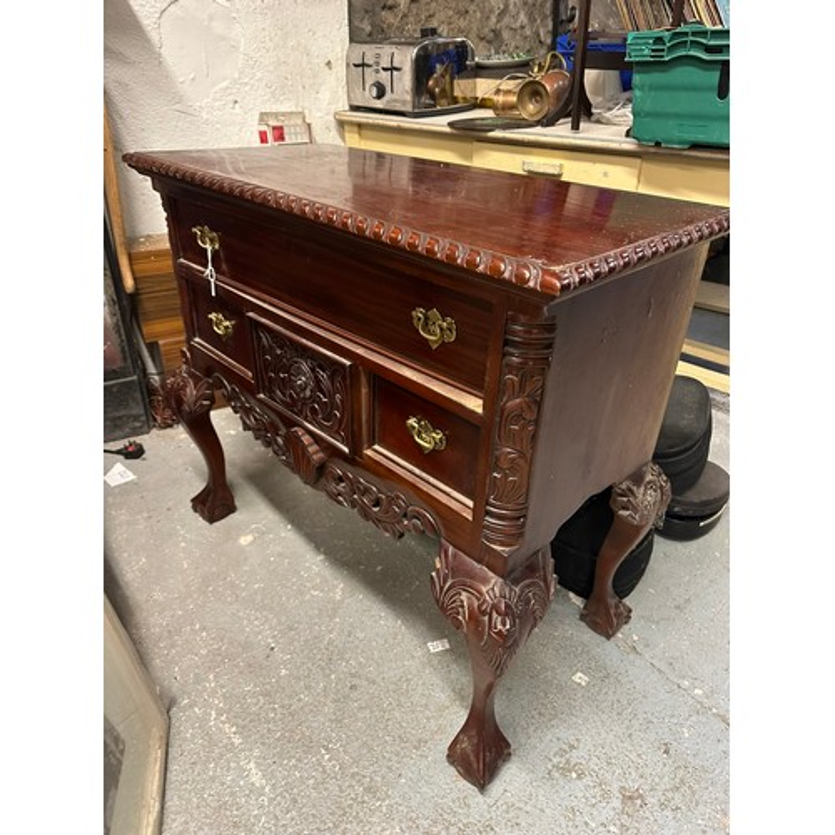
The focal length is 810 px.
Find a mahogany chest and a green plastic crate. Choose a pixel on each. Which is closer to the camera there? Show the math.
Mahogany chest: pixel (436, 361), depth ≈ 122.0 cm
Green plastic crate: pixel (680, 86), depth ≈ 194.9 cm
Compare the depths: 122.0 < 194.9
Closer: mahogany chest
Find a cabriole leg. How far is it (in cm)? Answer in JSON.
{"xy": [488, 643], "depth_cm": 128.5}
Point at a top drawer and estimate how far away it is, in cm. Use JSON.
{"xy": [346, 288], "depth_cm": 131.4}
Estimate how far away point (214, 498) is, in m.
2.113
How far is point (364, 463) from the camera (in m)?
1.428
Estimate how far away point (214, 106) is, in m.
2.533
